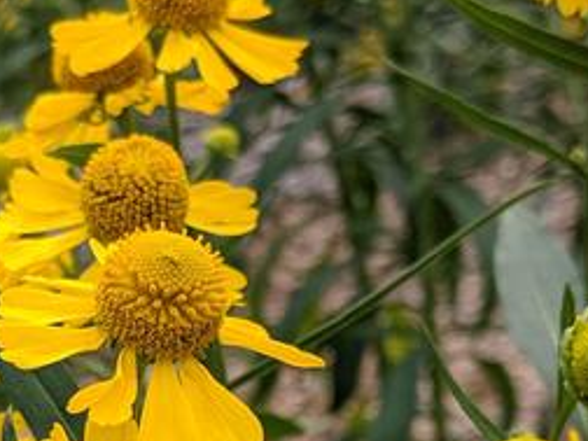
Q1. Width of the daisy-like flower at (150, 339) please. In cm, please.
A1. Around 2.9 centimetres across.

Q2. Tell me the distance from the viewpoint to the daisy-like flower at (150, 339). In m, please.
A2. It's 0.227 metres away.

